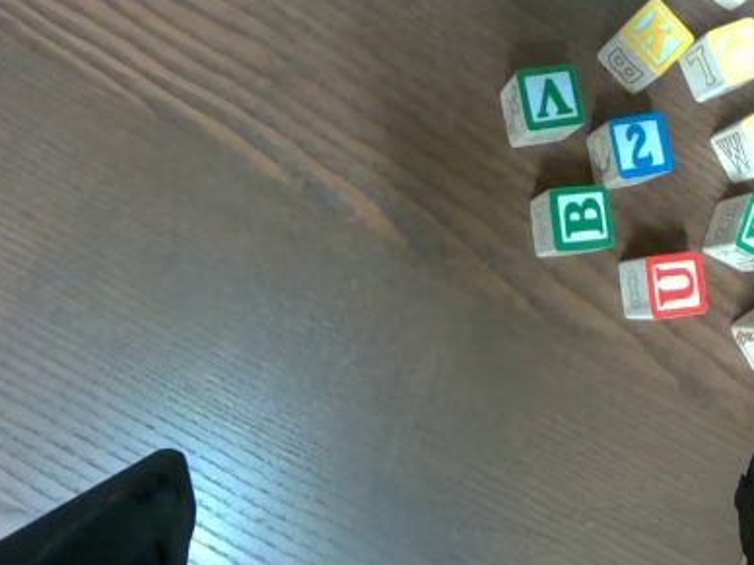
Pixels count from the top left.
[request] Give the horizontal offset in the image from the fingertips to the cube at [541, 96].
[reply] Roughly 0.038 m right for the cube at [541, 96].
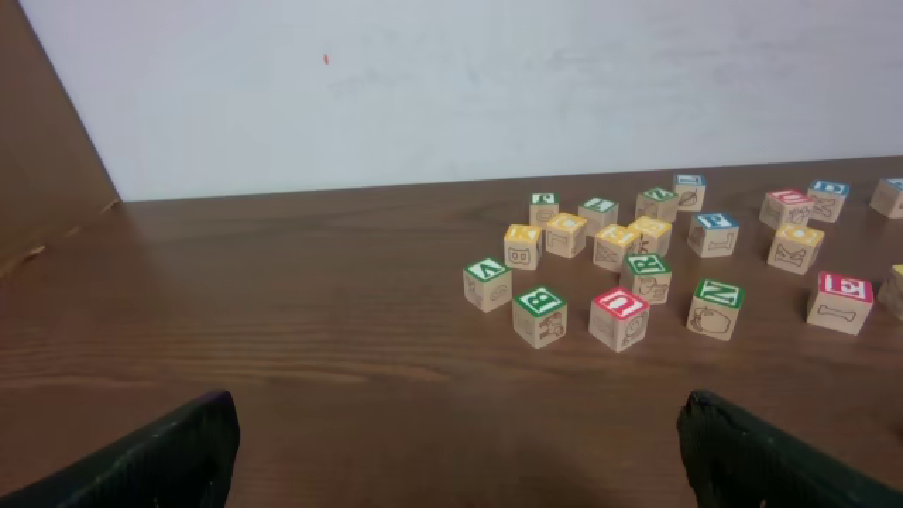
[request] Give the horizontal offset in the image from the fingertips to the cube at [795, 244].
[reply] Roughly 0.283 m right for the cube at [795, 244].
